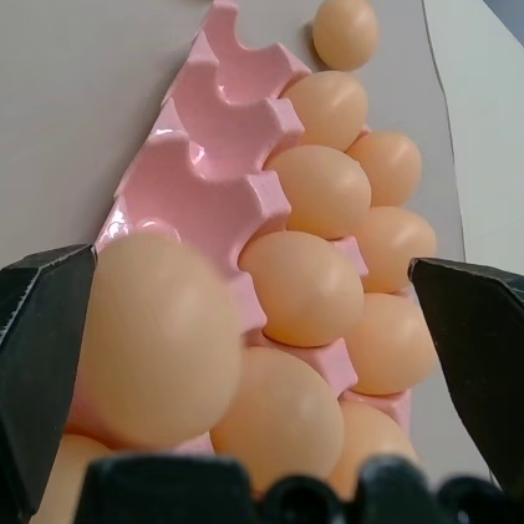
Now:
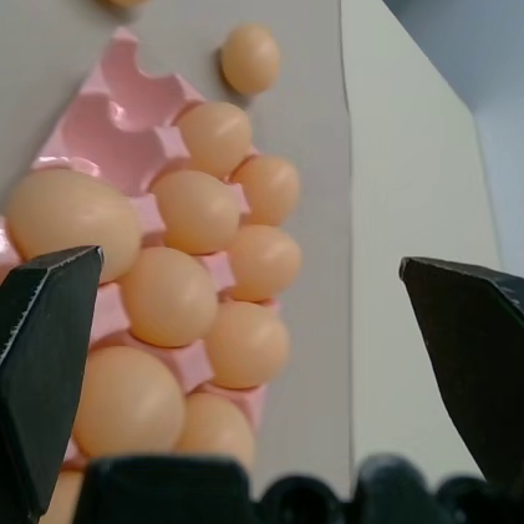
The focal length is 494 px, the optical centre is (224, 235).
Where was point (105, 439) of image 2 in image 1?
[255, 458]
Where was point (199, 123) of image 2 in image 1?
[309, 95]
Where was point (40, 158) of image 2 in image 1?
[154, 131]
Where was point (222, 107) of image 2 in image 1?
[332, 76]
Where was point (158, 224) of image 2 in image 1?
[283, 205]
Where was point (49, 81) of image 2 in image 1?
[145, 59]
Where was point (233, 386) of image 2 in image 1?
[377, 392]
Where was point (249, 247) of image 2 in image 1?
[377, 230]
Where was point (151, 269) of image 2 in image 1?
[281, 256]
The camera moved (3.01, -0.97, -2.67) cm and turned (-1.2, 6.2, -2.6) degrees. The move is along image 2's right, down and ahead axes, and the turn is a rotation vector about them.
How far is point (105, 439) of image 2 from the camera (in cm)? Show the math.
Match in image 1: (255, 458)
Lens distortion: small
With the camera's turn undone = (255, 458) rotated by (1.2, -6.2, 2.6) degrees = (192, 446)
Shift in x = 192 − 105 = 87 px
Pixels from centre = 192 − 224 = -32 px
Depth = (focal length × move right − pixels from centre × move ahead) / shift = (494 × 3.01 − (-32) × (-2.67)) / 87 = (1486.94 − 85.44) / 87 = 1401.5 / 87 = 16.1 cm
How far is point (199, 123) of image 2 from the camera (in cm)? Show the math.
Match in image 1: (309, 95)
Lens distortion: small
With the camera's turn undone = (309, 95) rotated by (1.2, -6.2, 2.6) degrees = (262, 88)
Shift in x = 262 − 199 = 63 px
Pixels from centre = 262 − 224 = 38 px
Depth = (focal length × move right − pixels from centre × move ahead) / shift = (494 × 3.01 − 38 × (-2.67)) / 63 = (1486.94 − (-101.46)) / 63 = 1588.4 / 63 = 25.2 cm
